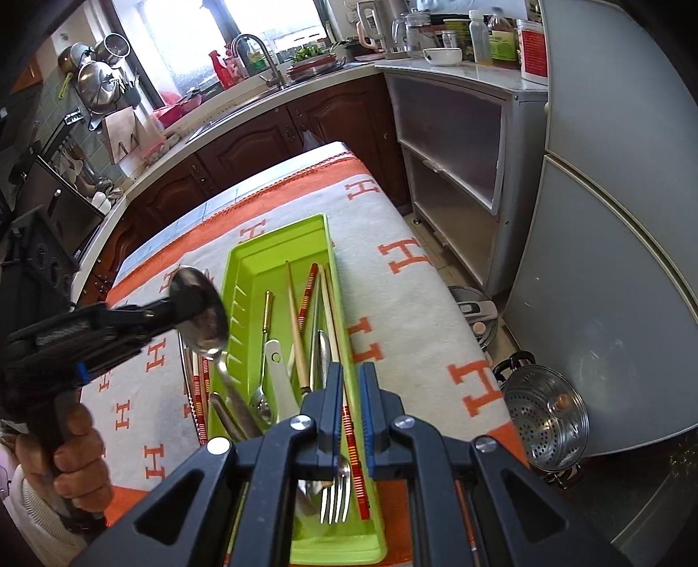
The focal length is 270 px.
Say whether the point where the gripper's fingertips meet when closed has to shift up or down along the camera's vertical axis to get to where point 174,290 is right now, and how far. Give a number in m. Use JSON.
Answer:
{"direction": "up", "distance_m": 0.043}

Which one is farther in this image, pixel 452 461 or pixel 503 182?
pixel 503 182

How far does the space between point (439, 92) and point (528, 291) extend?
0.56 m

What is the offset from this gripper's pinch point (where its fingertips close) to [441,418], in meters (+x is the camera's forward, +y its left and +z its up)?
(0.040, -0.064, -0.048)

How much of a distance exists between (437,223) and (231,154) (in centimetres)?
82.4

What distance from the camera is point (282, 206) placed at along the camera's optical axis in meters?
0.39

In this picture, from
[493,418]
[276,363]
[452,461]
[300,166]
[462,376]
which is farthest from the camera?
[300,166]

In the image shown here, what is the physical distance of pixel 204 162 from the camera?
2.531ft

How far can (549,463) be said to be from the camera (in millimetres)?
368

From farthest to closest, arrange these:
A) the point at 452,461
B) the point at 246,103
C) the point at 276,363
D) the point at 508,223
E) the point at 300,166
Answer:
the point at 246,103 > the point at 508,223 > the point at 300,166 > the point at 276,363 > the point at 452,461

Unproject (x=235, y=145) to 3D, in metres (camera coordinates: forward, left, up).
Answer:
(0.773, 0.409, 0.555)

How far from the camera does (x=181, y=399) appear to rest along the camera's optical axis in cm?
24.0

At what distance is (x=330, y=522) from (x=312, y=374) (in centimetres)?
12.1

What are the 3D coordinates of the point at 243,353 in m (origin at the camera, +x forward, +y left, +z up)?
(0.238, 0.102, -0.050)

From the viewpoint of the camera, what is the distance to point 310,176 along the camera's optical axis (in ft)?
1.38

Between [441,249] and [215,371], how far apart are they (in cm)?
101.4

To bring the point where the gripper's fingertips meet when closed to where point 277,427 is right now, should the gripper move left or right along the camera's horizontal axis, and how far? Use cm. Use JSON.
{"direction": "left", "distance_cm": 2.4}

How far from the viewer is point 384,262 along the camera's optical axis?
0.872 ft

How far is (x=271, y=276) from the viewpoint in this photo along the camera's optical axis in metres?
0.30

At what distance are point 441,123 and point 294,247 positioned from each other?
0.60 metres

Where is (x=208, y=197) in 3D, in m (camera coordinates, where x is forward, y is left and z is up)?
(0.873, 0.546, 0.400)

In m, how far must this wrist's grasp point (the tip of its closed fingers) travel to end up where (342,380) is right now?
0.02

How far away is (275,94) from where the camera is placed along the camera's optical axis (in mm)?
718

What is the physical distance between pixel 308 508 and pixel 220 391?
0.374 ft

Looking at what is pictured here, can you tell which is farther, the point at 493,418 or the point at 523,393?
the point at 523,393

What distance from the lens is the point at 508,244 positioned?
601mm
